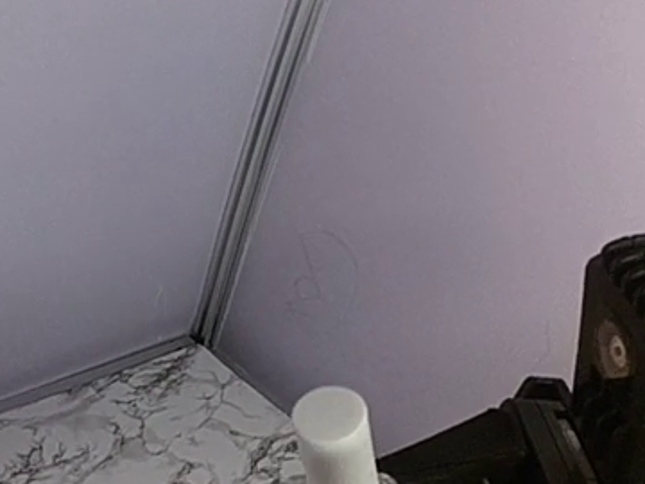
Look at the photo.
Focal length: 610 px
The range from the camera to point x=158, y=475 is 641 mm.
Checking point x=488, y=20 against point x=352, y=79, the farther from the camera turns out to be point x=352, y=79.
Measured from the camera, point x=20, y=302 is 636 mm away.
In camera coordinates, point x=74, y=224 has a depth of 651 mm.
Point x=203, y=42 sits 672 mm from the camera.
The depth at point x=439, y=284 is 715 mm.
